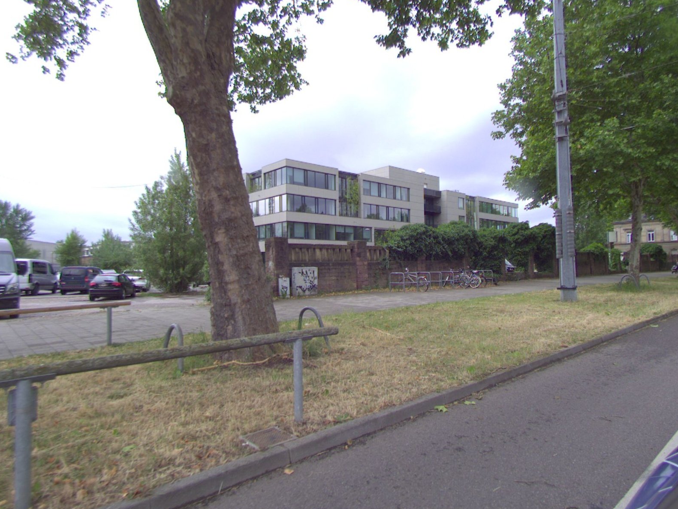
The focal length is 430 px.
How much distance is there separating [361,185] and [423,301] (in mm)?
55841

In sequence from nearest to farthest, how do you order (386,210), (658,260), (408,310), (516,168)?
(408,310), (516,168), (658,260), (386,210)

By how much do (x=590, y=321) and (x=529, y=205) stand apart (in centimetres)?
1362

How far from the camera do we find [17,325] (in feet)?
34.9

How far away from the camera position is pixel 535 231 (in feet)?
108

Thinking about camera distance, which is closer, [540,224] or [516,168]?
[516,168]

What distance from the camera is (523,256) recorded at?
3310cm

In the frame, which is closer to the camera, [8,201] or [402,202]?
[8,201]

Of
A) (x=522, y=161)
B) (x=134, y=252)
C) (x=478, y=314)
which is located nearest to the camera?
(x=478, y=314)

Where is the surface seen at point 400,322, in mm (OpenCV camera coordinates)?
(1376, 1450, 9534)

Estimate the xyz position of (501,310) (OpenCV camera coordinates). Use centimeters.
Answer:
(452, 151, 1194)

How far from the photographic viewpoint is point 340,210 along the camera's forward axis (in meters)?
66.6

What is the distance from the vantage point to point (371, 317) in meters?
10.8

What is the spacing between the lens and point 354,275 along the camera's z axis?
20296mm

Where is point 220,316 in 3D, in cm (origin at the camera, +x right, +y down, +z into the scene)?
(-169, 85, 605)

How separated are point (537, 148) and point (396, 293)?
30.9 ft

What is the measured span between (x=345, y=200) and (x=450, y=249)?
43.8 meters

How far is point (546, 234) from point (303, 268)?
86.1 feet

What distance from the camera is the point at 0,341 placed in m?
8.37

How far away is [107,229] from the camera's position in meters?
56.2

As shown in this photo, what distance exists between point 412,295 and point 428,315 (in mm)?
6792

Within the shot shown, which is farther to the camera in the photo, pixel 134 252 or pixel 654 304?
pixel 134 252

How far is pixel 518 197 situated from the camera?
71.6 ft
